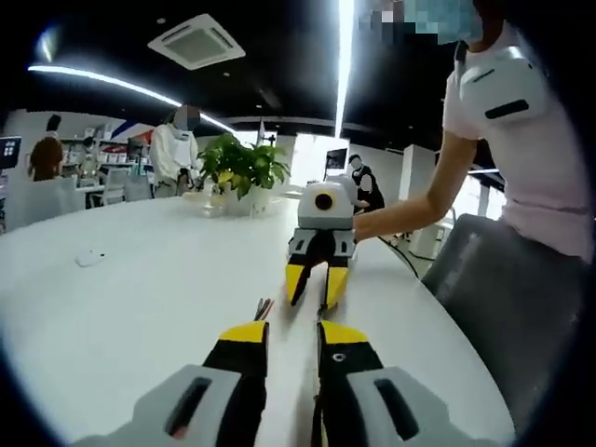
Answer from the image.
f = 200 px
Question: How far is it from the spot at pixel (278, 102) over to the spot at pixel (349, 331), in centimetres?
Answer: 481.1 cm.

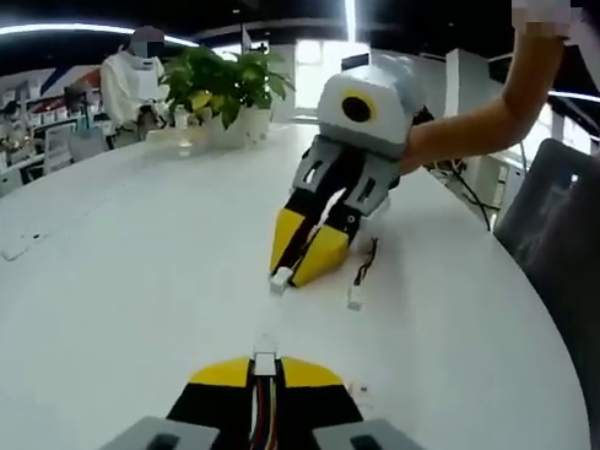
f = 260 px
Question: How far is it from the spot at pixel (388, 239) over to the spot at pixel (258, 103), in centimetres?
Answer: 56.7 cm.

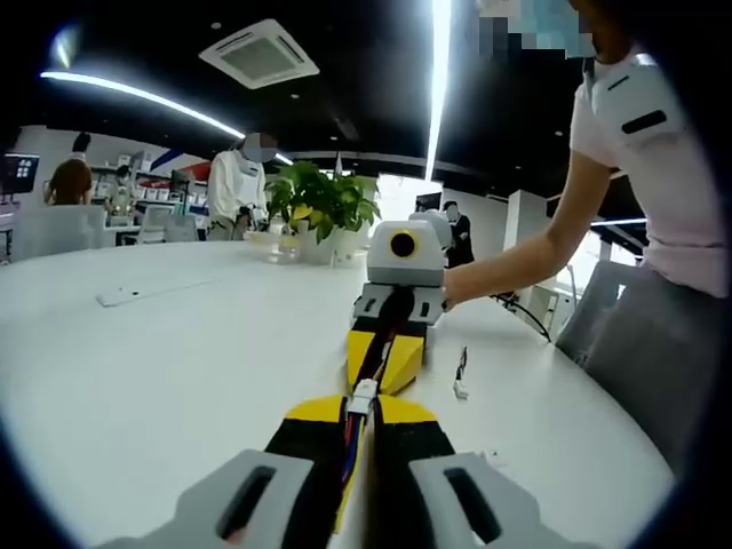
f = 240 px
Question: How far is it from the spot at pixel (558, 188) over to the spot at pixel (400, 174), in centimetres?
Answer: 375.7 cm.

